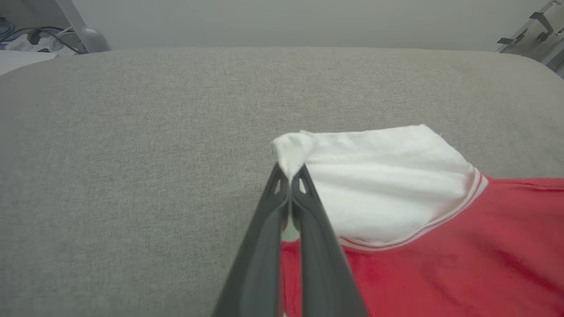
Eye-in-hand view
distance from camera to the surface at (52, 33)?

It's 27.5 inches away.

How far does the camera sit from the surface at (59, 138)?

Approximately 7.7 inches.

Which lies at the greater depth: the surface at (146, 141) or the surface at (385, 95)?

The farther one is the surface at (385, 95).

what depth is the surface at (140, 274) at

6.0 inches or so.

Tell which is farther away: the surface at (47, 82) or the surface at (398, 66).

I think the surface at (398, 66).

dist the surface at (146, 141) to the surface at (140, 274)?

Just about 4.6 inches.

